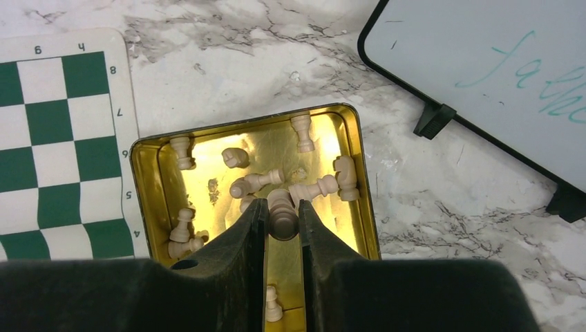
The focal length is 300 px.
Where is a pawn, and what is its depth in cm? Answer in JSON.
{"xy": [180, 233], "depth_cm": 25.3}
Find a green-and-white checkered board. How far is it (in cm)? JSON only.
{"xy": [70, 212], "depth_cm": 26.5}
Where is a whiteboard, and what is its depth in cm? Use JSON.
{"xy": [489, 55], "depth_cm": 20.8}
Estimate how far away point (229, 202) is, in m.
0.268
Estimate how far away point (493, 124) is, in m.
0.243
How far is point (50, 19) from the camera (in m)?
0.259
